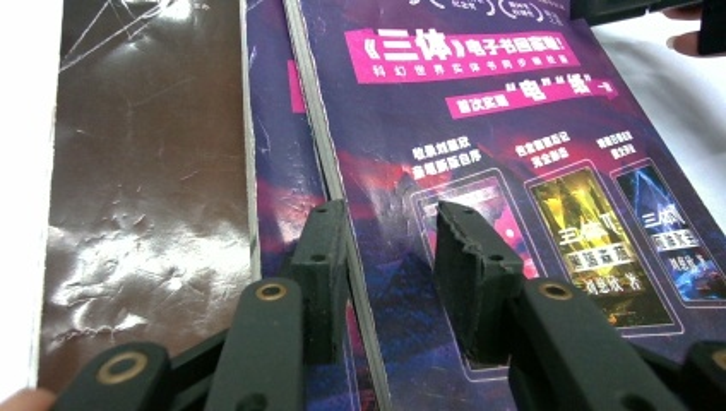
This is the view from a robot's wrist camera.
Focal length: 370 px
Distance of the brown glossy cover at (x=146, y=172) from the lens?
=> By my estimate, the brown glossy cover at (x=146, y=172) is 11.3 centimetres from the camera.
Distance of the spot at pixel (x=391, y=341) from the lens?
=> By my estimate, the spot at pixel (x=391, y=341) is 8.4 centimetres from the camera.
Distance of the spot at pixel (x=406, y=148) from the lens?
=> By my estimate, the spot at pixel (x=406, y=148) is 11.0 centimetres from the camera.
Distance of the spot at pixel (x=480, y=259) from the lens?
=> By my estimate, the spot at pixel (x=480, y=259) is 7.0 centimetres from the camera.
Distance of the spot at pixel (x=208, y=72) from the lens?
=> By my estimate, the spot at pixel (x=208, y=72) is 13.5 centimetres from the camera.
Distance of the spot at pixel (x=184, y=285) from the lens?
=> By my estimate, the spot at pixel (x=184, y=285) is 10.4 centimetres from the camera.
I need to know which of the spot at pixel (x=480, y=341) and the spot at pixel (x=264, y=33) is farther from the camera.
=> Between the spot at pixel (x=480, y=341) and the spot at pixel (x=264, y=33), the greater distance from the camera belongs to the spot at pixel (x=264, y=33).
